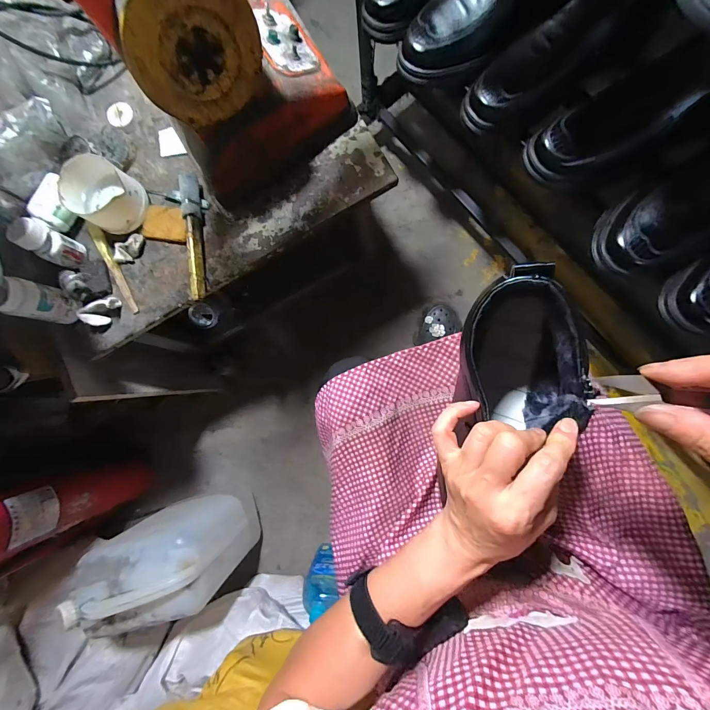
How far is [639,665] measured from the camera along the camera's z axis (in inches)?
7.41

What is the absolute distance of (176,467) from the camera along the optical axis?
3.012 feet

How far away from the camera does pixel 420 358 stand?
0.408 meters

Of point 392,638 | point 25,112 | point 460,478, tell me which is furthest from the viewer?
point 25,112

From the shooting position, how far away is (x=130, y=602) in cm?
52.7

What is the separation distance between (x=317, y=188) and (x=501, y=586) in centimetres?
54.2

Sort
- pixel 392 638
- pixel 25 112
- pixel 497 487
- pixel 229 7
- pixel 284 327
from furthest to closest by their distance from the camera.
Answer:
1. pixel 284 327
2. pixel 25 112
3. pixel 229 7
4. pixel 392 638
5. pixel 497 487

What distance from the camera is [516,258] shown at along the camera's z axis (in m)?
0.722

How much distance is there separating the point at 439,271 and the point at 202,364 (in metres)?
0.639

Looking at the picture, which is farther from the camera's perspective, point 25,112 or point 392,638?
point 25,112

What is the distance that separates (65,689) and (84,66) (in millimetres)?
1191

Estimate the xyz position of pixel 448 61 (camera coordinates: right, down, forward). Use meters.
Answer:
(0.136, -0.430, 0.461)

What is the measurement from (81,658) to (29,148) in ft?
3.271

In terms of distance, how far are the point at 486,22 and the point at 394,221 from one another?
43.0 centimetres

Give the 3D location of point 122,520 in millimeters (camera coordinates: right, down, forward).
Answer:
(-608, 434, 825)

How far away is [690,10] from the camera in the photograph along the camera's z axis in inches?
8.96

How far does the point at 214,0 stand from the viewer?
0.288 meters

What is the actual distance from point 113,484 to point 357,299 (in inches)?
30.92

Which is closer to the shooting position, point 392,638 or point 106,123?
point 392,638

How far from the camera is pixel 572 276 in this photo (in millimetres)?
793

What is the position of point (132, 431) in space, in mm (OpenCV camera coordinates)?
(-580, 200, 821)

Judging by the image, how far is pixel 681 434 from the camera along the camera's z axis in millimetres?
160

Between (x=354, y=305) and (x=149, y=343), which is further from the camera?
(x=354, y=305)
